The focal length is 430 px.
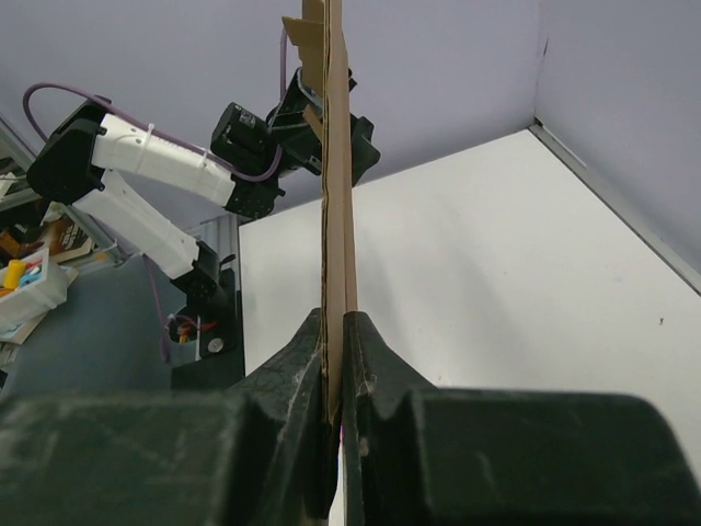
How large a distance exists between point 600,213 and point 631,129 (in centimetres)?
14.5

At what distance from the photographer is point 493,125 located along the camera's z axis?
3.301 ft

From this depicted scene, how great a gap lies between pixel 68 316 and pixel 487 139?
104.1 centimetres

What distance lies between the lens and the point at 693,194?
629 mm

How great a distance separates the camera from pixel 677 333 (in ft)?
1.94

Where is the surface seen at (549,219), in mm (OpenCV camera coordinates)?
(368, -73, 782)

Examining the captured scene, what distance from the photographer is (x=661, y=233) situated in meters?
0.70

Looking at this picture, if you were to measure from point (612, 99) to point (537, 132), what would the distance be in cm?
23.5

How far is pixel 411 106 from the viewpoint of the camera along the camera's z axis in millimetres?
931

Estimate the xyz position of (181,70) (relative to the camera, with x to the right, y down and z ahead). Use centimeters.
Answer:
(-30.8, -34.9, 78.8)

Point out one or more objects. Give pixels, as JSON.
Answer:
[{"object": "sheet", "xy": [334, 219]}]

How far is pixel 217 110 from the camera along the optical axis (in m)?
0.85

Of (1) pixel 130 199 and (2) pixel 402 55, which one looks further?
(2) pixel 402 55

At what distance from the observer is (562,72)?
84.4 cm

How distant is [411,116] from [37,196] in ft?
3.73

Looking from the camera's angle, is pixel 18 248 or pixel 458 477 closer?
pixel 458 477

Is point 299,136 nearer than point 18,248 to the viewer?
Yes

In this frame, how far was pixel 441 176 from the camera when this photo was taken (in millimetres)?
935
